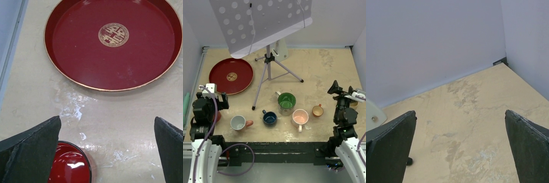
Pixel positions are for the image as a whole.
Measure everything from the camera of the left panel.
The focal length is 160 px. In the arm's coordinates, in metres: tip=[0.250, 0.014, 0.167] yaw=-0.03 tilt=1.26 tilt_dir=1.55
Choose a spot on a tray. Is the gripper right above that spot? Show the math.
Tray: at (66, 38)
Spot straight below the gripper: (111, 142)
Gap right in the image ~ -0.107 m
Gap up in the image ~ 0.229 m
Image right, in the arm's axes = (cos(yaw), sin(yaw)) = (cos(-0.03), sin(-0.03)) = (1.000, -0.030)
Image up, in the arm's axes = (-sin(yaw), cos(yaw)) = (0.030, 1.000)
Move = gap right * image right + gap up * image up = -0.107 * (1.000, -0.030) + 0.229 * (0.030, 1.000) = (-0.100, 0.232) m
New position = tip + move = (0.250, 0.014) + (-0.100, 0.232) = (0.150, 0.246) m
Length of the move = sqrt((-0.100)**2 + 0.232**2) = 0.253 m
Lined up (within 0.02 m)? 0.253 >= 0.02, so no
